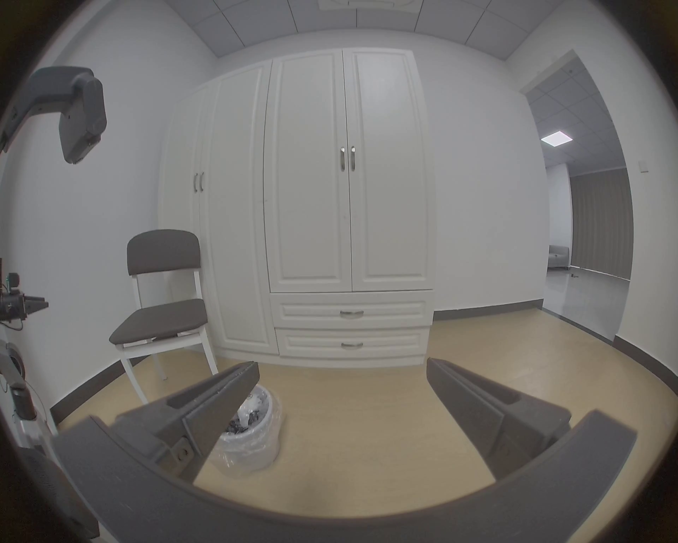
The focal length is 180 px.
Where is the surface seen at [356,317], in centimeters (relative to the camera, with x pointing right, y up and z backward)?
(8.2, -21.6, -84.9)

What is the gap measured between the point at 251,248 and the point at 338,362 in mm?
745

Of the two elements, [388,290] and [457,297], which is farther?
[457,297]

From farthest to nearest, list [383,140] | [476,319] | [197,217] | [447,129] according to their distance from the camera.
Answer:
[476,319], [447,129], [197,217], [383,140]

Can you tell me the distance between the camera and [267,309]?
888 mm

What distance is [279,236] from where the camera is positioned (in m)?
0.817

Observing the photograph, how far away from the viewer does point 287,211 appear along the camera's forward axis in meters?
0.793

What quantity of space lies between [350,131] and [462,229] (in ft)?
3.665

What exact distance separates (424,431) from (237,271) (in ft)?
3.566

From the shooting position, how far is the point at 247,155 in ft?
2.459

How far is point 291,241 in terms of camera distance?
81.9 cm

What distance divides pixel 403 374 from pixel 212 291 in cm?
112.9

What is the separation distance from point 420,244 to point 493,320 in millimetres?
1241

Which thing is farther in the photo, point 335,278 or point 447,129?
point 447,129

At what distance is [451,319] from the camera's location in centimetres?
141.6

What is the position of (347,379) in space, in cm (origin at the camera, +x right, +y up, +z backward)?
(4.3, -54.6, -85.7)

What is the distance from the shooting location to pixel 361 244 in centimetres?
80.4

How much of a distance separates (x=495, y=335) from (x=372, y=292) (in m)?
1.101

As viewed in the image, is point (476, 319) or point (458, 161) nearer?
point (458, 161)

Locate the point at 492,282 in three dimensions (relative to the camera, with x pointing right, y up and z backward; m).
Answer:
(1.344, -0.089, -1.324)

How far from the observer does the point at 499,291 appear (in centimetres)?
133.5

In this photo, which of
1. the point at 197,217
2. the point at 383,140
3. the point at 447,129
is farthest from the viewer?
the point at 447,129

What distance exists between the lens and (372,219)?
780 mm
